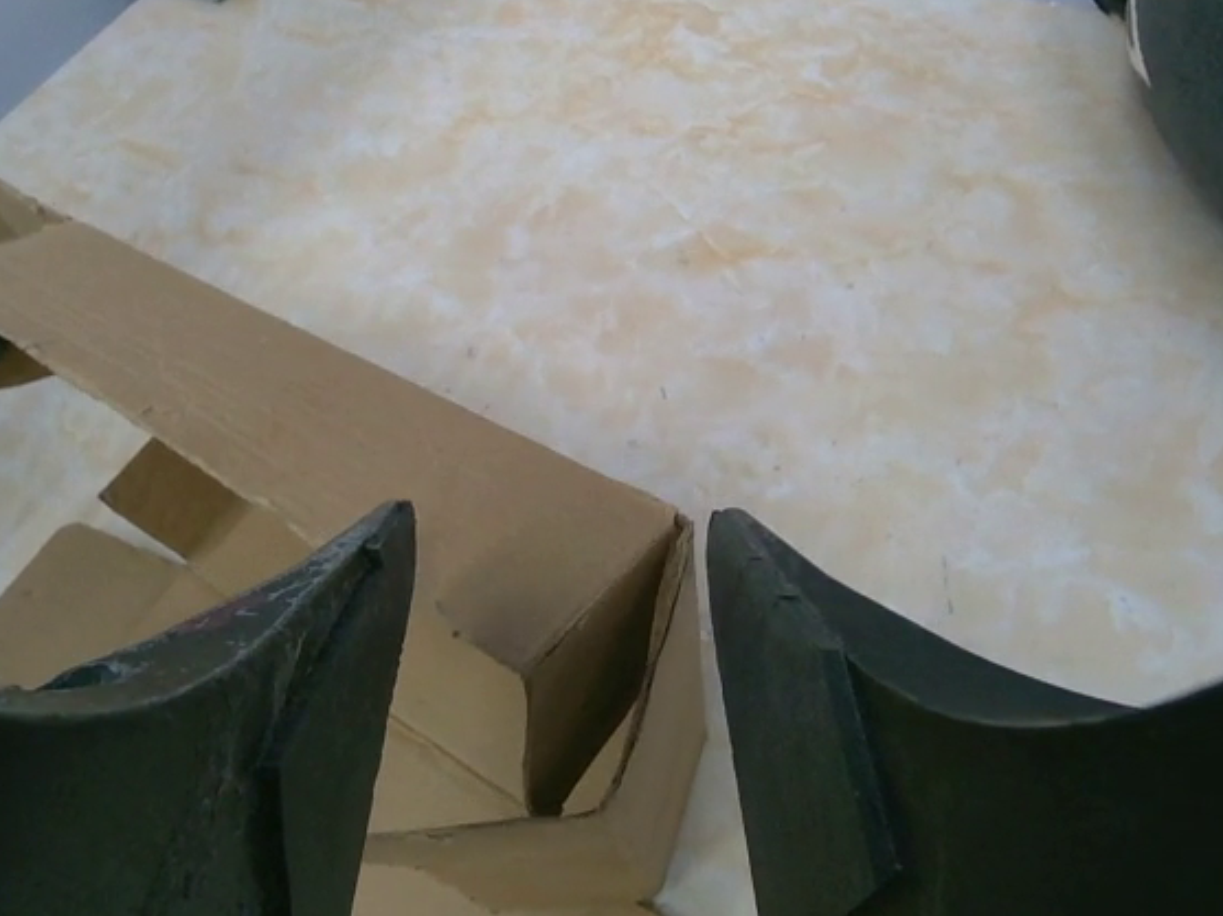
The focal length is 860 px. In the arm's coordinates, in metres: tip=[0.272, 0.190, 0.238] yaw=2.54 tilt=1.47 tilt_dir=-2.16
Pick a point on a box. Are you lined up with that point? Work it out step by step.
Box: pixel (545, 697)
Where the gripper would land, going straight down: (575, 589)
Error right in the picture ~ -0.007 m
Error up in the picture ~ -0.018 m
Picture right, in the arm's axes = (cos(yaw), sin(yaw)) = (cos(2.54), sin(2.54)) = (-0.824, 0.566)
Picture up, in the arm's axes = (-sin(yaw), cos(yaw)) = (-0.566, -0.824)
Move = error right * picture right + error up * picture up = -0.007 * (-0.824, 0.566) + (-0.018) * (-0.566, -0.824) = (0.016, 0.011) m
New position = tip + move = (0.272, 0.190) + (0.016, 0.011) = (0.288, 0.201) m
Length of the move = sqrt(0.016**2 + 0.011**2) = 0.019 m
Lined up (within 0.02 m)? 0.019 < 0.02, so yes
